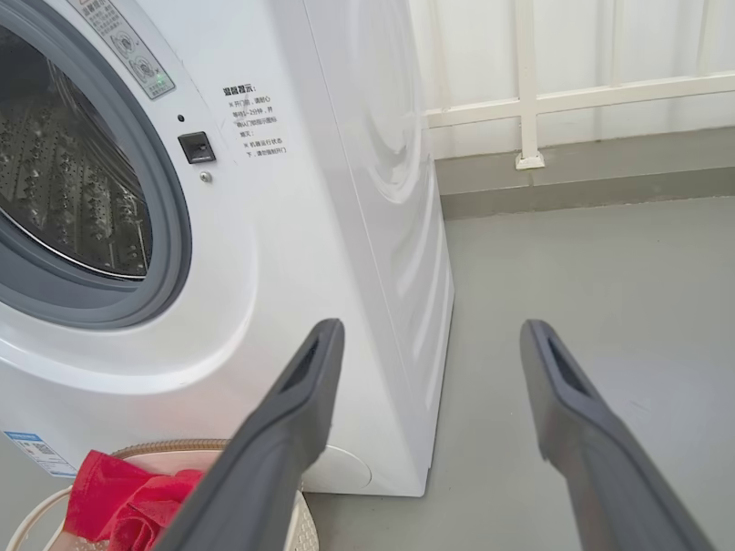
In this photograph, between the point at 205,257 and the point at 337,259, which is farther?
the point at 205,257

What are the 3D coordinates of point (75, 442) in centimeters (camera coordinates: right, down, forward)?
(-40.7, 23.4, 64.9)

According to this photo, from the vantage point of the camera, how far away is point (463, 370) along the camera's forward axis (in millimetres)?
758

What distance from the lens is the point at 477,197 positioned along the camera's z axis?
46.81 inches

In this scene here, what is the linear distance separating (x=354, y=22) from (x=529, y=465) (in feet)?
1.854

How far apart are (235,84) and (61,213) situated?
579 mm

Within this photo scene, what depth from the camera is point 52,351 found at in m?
0.562

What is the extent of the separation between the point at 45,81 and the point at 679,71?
1370 mm

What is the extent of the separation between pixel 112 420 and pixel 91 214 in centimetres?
36.4

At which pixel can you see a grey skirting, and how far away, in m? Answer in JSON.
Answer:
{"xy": [700, 162], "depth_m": 1.026}

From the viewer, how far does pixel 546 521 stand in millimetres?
512

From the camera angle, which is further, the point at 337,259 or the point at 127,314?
the point at 127,314

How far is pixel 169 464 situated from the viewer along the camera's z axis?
22.82 inches

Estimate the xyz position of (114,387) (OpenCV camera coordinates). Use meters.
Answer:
(-0.297, 0.133, 0.550)

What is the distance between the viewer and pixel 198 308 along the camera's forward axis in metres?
0.466

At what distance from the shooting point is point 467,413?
67.9cm

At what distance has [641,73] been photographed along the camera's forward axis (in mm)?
1115

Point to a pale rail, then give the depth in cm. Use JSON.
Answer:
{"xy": [700, 83], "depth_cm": 104.9}

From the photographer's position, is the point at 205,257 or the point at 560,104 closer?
the point at 205,257
